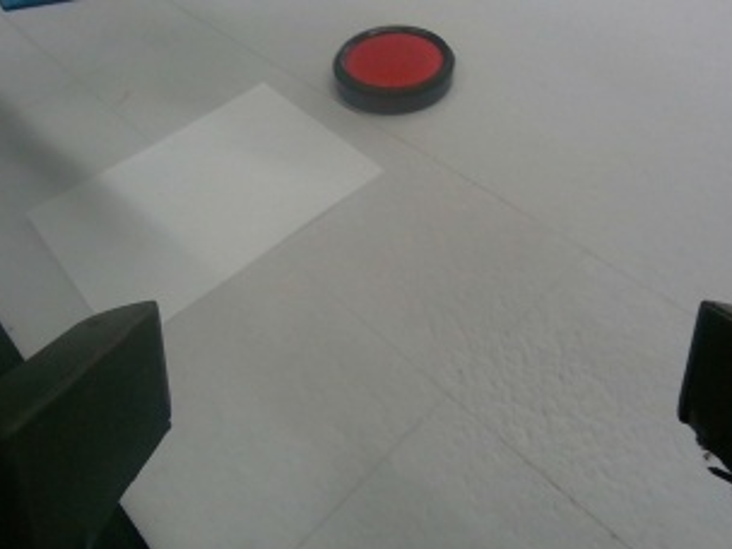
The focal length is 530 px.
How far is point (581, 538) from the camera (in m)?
0.164
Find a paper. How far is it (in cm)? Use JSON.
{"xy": [208, 193], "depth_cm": 26.1}
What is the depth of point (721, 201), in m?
0.239
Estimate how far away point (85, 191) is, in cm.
26.7
